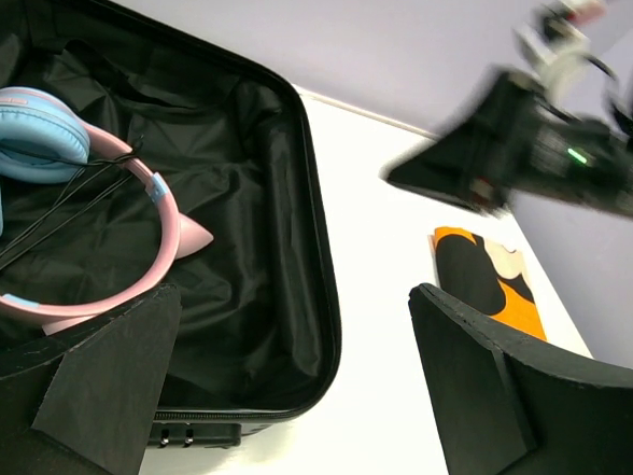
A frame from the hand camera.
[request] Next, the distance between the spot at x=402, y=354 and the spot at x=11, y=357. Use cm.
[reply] 48.8 cm.
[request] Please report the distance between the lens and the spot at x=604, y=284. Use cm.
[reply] 80.3 cm.
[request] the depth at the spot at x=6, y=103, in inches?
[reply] 12.9 in.
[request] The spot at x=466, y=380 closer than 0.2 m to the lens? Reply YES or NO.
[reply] YES.
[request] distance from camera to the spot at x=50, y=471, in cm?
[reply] 7.7 cm.
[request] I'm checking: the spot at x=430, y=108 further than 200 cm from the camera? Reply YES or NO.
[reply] NO.
